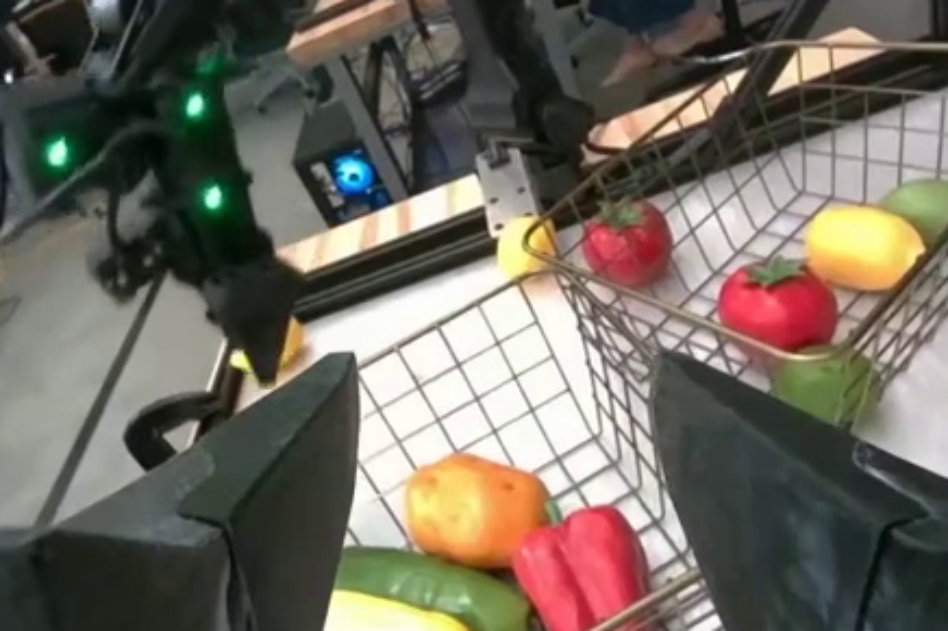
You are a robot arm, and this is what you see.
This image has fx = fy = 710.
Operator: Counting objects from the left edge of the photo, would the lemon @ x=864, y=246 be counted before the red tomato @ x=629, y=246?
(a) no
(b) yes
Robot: a
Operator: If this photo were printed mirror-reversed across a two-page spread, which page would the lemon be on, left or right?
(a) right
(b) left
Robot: b
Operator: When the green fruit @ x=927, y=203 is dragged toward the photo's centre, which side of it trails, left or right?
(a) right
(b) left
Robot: a
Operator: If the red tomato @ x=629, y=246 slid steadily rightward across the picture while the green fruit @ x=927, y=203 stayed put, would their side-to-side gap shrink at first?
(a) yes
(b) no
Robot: a
